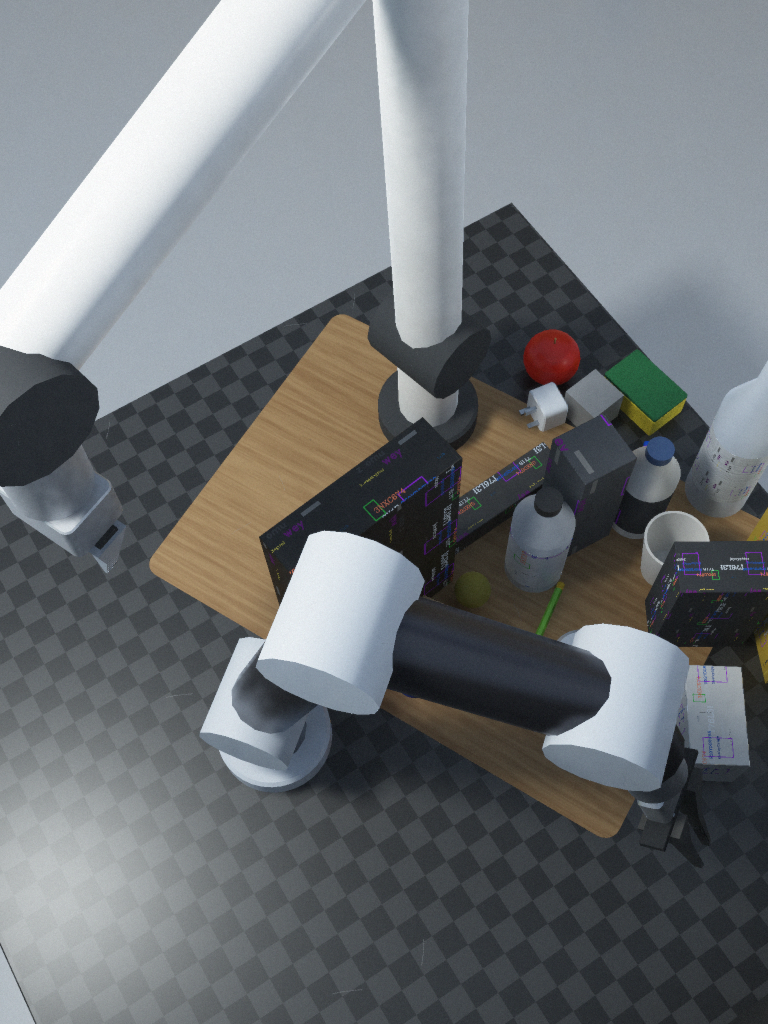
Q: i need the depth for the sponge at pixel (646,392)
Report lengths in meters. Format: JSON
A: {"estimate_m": 1.42}
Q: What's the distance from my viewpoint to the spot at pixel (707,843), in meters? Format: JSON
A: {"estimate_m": 1.09}
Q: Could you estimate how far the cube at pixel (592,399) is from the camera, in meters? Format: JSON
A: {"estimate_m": 1.40}
